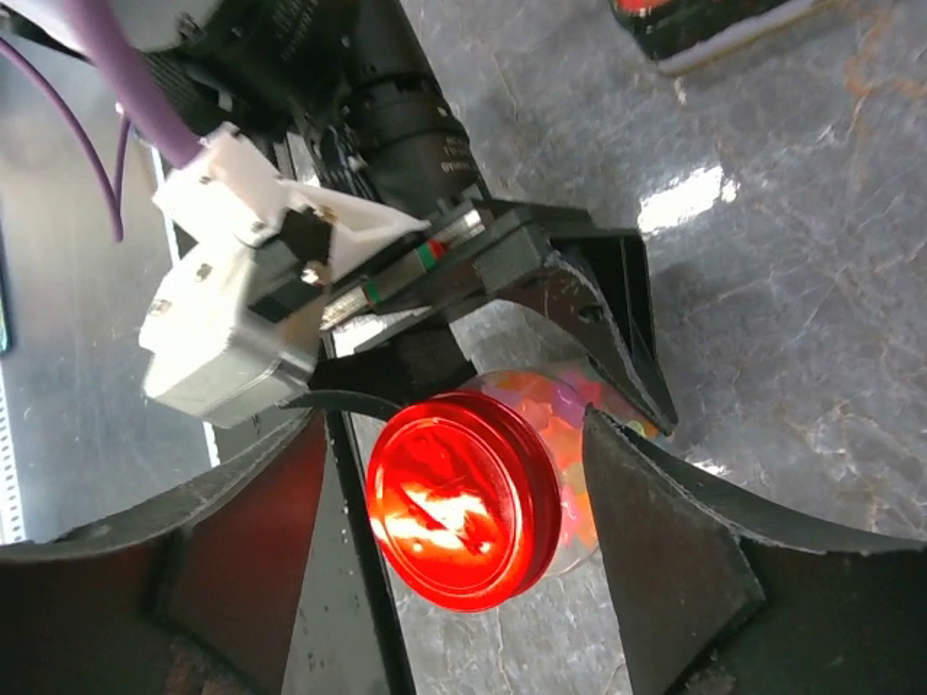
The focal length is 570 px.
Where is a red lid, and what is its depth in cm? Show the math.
Pixel: (461, 478)
Endpoints: (428, 401), (501, 603)
Apparent span = √((501 − 428)² + (603 − 401)²) = 215 px
Physical span ≈ 6.0 cm
Depth = focal length × physical span / apparent span = 570 × 6.0 / 215 = 15.9 cm
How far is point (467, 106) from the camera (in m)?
0.313
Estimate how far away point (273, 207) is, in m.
0.113
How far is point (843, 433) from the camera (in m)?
0.224
